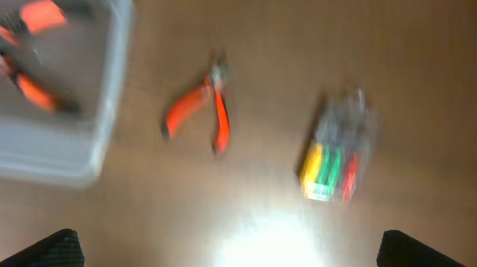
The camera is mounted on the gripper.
the pliers @ 189,104 distance (gripper tips): 27.8 centimeters
